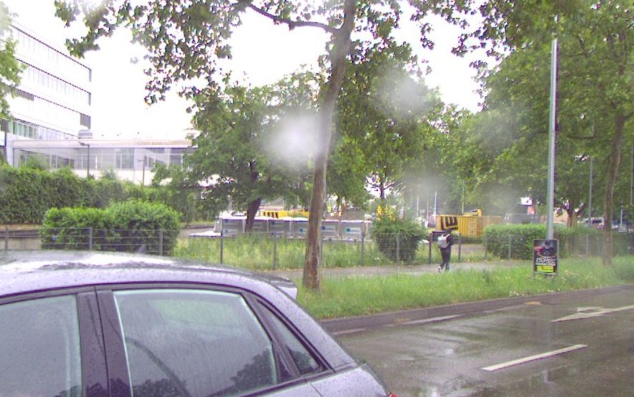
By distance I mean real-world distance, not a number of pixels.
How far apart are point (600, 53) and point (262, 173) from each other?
14.8m

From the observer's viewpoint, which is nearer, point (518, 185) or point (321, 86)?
point (321, 86)

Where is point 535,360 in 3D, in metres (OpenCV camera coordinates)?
(2.48, 1.83, 8.92)

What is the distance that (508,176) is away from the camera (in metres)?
49.5

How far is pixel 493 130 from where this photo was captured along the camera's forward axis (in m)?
27.7

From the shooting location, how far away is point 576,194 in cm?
5403

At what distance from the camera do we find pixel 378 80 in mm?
18457

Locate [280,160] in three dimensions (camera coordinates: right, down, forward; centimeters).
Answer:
(-177, -169, 3307)

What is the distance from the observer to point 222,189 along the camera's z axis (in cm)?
3561

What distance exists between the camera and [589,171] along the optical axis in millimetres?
48742

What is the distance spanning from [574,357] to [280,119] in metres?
26.3

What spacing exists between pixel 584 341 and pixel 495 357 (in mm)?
2101

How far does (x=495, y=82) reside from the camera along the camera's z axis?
25904 millimetres

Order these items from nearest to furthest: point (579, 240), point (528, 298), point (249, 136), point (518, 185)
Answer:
point (528, 298) < point (249, 136) < point (579, 240) < point (518, 185)

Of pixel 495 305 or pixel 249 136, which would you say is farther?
pixel 249 136

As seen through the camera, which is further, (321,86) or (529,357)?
(321,86)

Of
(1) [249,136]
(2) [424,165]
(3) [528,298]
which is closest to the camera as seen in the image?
(3) [528,298]

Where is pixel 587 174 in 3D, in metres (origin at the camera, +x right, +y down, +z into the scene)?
(18.90, -1.61, 56.08)

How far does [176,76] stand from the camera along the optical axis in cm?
1299

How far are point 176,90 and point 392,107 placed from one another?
18.4ft

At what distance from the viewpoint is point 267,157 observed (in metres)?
32.6

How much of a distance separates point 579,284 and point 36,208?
1697 centimetres

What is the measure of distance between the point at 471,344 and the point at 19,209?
17.5 meters
